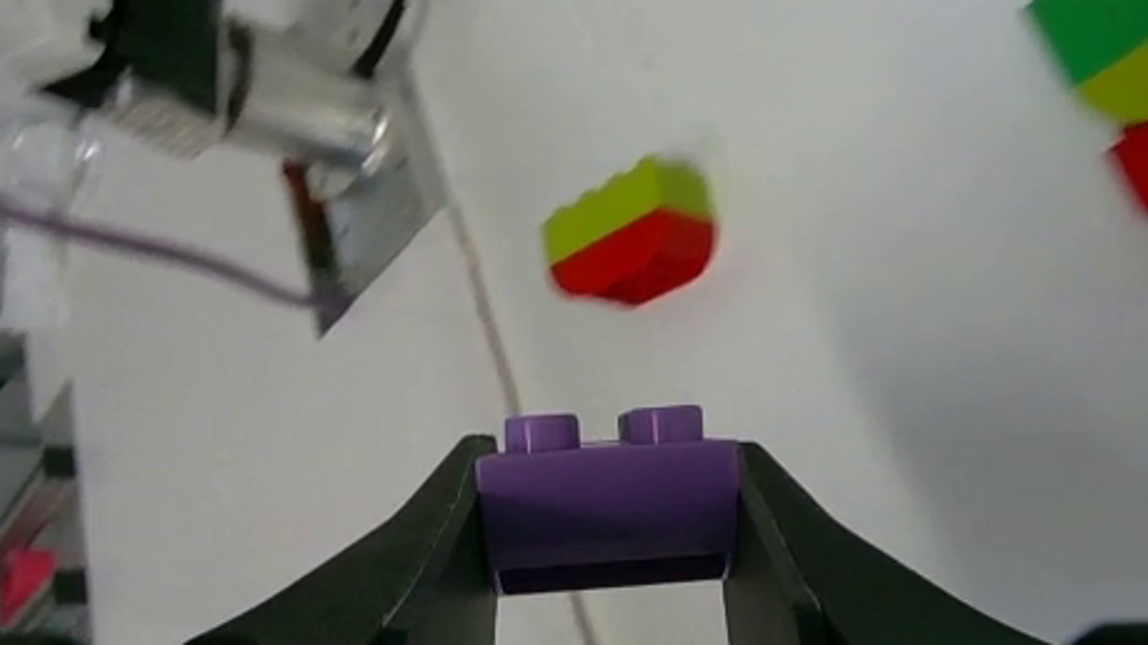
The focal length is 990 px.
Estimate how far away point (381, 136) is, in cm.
52.3
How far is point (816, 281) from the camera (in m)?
0.340
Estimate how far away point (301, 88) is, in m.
0.496
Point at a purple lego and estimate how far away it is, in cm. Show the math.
Location: (609, 523)
Edges: (605, 444), (616, 586)
Apparent span = √((616 − 605)² + (586 − 444)²) = 142 px
Real span ≈ 1.9 cm
Depth = focal length × real span ÷ apparent span = 990 × 1.9 ÷ 142 = 13.2 cm
